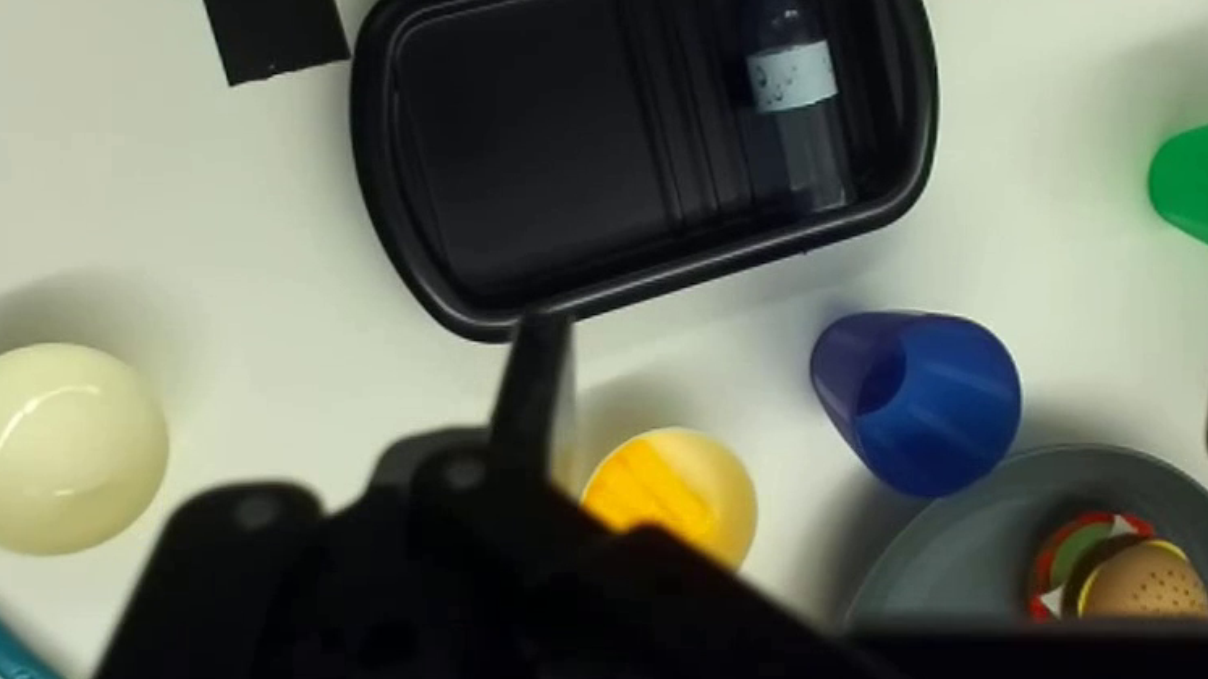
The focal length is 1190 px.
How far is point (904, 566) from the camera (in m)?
0.574
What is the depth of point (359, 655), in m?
0.113
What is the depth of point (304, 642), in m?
0.107
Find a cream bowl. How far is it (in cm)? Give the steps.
Position in the image: (50, 448)
Endpoints: (47, 343), (47, 556)
Span in the image = 556 - 343 = 213 px
True span: about 8.3 cm
Depth = focal length * true span / span in the image = 1190 * 8.3 / 213 = 46.4 cm
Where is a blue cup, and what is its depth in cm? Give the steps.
Position in the image: (935, 408)
Endpoints: (875, 312), (975, 480)
Span in the image = sqrt((975 - 875)^2 + (480 - 312)^2) = 196 px
True span: about 8.0 cm
Depth = focal length * true span / span in the image = 1190 * 8.0 / 196 = 48.6 cm
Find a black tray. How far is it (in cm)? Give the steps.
Position in the image: (526, 133)
Endpoints: (359, 184), (934, 47)
Span in the image = sqrt((934 - 359)^2 + (184 - 47)^2) = 591 px
True span: about 25.8 cm
Depth = focal length * true span / span in the image = 1190 * 25.8 / 591 = 51.9 cm
